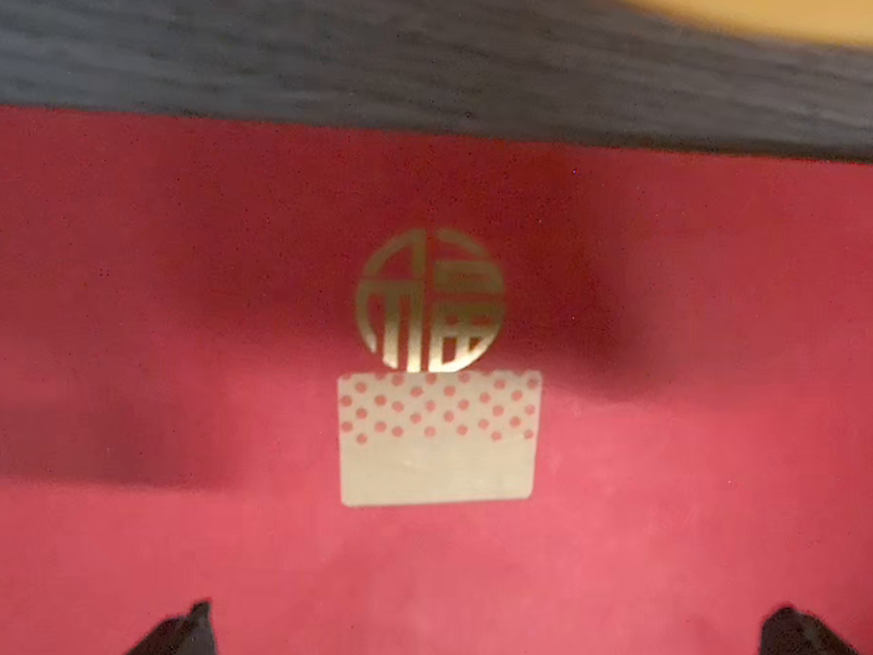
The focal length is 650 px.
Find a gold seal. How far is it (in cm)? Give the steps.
Location: (403, 290)
Edge pixels: (355, 300), (504, 300)
Apparent span = 504 - 355 = 149 px
True span ≈ 2.5 cm
Depth = focal length × true span / apparent span = 650 × 2.5 / 149 = 10.9 cm
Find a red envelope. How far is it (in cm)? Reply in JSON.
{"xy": [24, 339], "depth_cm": 10.2}
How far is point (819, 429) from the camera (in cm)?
12.8
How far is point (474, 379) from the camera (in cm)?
11.4
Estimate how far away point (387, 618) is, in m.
0.13
